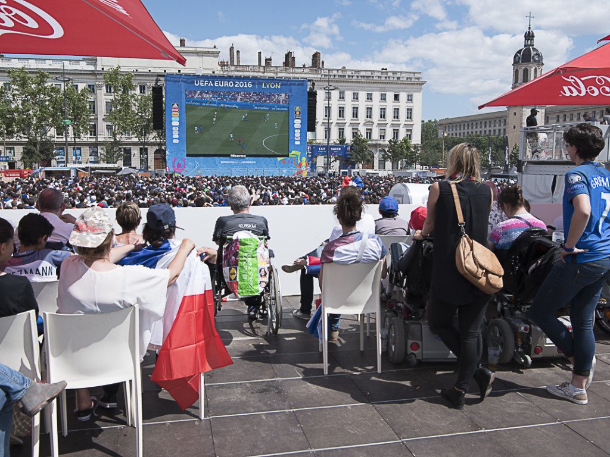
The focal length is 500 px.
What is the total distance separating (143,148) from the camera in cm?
6075

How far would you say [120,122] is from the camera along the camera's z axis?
52906 millimetres

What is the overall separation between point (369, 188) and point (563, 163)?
10067 millimetres

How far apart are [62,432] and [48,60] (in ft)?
248

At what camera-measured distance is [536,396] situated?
3.32 meters

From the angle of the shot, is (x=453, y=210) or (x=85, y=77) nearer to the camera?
(x=453, y=210)

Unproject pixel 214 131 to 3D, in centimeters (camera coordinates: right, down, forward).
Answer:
(-602, -646, 3316)

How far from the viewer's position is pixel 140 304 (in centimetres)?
263

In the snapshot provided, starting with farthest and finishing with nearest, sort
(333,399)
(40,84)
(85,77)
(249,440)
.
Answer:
(85,77) → (40,84) → (333,399) → (249,440)

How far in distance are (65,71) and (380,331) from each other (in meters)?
72.1

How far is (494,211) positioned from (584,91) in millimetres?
1539

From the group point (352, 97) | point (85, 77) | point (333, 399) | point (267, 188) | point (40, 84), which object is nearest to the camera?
point (333, 399)

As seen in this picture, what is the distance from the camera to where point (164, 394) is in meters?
3.37

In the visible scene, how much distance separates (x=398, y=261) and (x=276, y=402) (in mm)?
1618

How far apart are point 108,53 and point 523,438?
3.84 meters

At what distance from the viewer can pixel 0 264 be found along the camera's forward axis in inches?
107

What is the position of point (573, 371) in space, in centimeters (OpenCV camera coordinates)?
(174, 93, 322)

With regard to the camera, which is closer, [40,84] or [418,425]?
[418,425]

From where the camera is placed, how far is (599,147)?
3078mm

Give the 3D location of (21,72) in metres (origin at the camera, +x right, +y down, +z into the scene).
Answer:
(-28.11, -15.49, 49.22)

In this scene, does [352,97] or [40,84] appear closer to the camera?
[40,84]

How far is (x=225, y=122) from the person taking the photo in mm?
33562

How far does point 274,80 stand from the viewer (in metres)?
33.5
